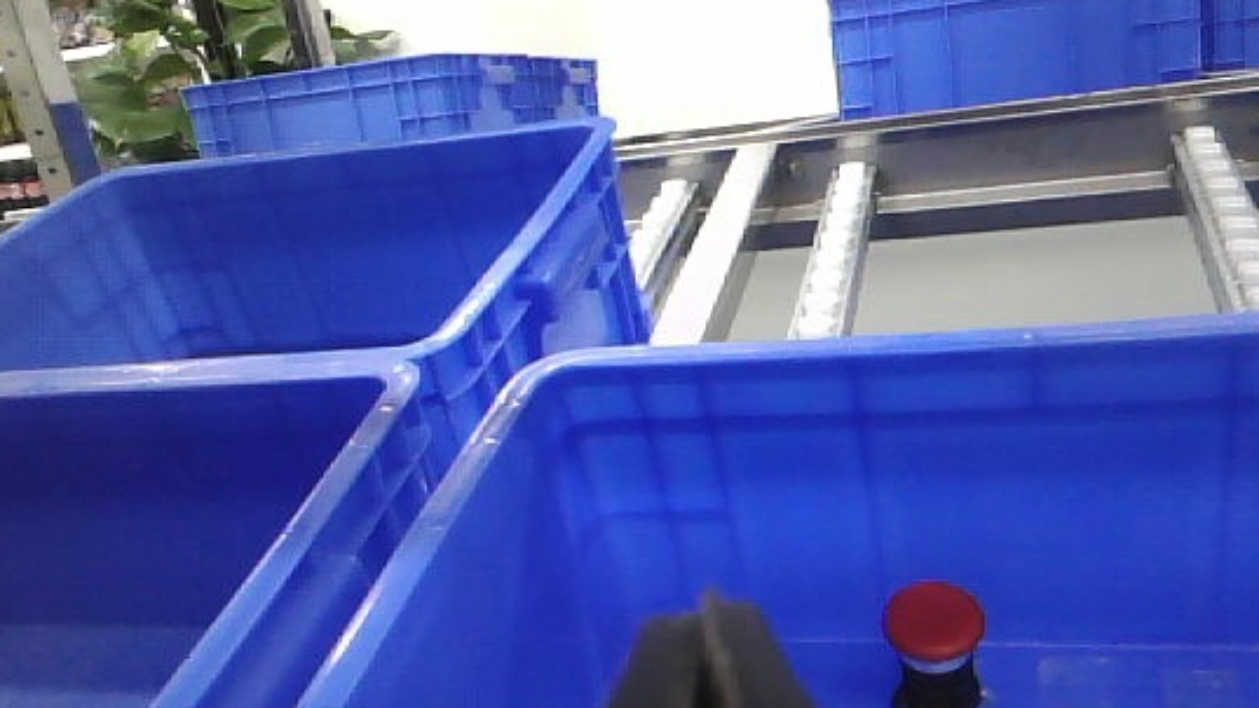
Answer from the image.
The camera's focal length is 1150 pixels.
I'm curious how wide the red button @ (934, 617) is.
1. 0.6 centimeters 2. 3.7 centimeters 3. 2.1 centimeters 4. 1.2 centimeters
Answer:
2.
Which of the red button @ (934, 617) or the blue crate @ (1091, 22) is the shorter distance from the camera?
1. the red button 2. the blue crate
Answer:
1.
